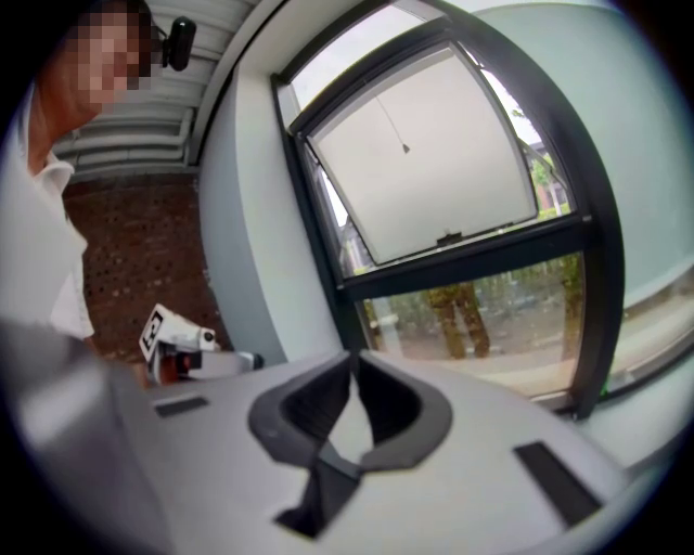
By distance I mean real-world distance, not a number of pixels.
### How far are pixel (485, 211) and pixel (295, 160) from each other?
Approximately 0.864 meters.

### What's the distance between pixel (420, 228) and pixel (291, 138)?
Approximately 0.773 meters.

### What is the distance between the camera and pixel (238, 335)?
Approximately 0.916 meters.

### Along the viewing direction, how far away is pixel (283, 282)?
Approximately 0.534 meters.

